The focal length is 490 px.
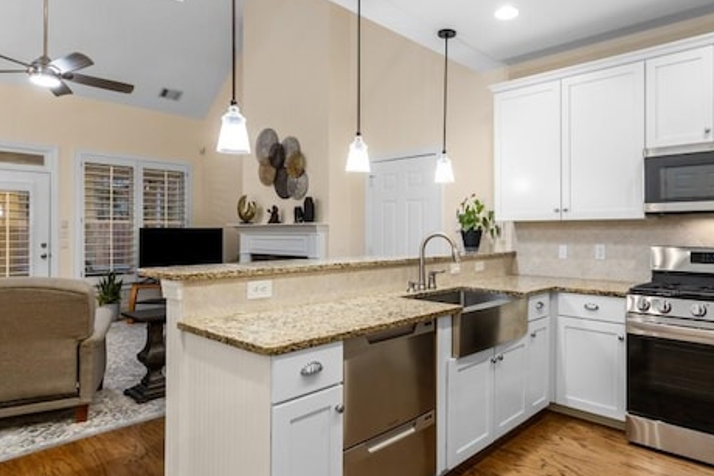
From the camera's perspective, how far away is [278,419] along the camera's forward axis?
169cm

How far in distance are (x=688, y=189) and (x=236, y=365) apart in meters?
2.71

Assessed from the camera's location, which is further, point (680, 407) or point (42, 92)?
point (42, 92)

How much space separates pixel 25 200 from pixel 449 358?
6238 millimetres

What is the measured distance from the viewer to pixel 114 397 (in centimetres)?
397

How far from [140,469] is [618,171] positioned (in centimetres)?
340

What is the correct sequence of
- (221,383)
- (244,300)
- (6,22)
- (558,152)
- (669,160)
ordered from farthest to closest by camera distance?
(6,22) → (558,152) → (669,160) → (244,300) → (221,383)

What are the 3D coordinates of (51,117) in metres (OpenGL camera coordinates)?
(-3.88, 1.56, -6.68)

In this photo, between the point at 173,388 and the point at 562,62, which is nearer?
the point at 173,388

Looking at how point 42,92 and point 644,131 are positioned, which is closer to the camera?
point 644,131

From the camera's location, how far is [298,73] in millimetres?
6053

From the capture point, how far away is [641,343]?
2.69 m

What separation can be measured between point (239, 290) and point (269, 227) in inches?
164

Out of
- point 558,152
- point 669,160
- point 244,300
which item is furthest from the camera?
point 558,152

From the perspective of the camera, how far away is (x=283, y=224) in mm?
6138

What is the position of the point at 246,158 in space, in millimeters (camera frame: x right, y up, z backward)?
(-1533, 1120, -7047)

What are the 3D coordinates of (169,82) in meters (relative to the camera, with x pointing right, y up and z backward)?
(-2.65, 2.23, -7.26)

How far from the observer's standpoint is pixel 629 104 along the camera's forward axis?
3.06 meters

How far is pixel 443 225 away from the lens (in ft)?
15.4

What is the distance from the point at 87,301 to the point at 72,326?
182 mm

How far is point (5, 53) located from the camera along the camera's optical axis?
612 centimetres

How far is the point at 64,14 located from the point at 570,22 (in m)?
5.55

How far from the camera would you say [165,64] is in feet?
22.9
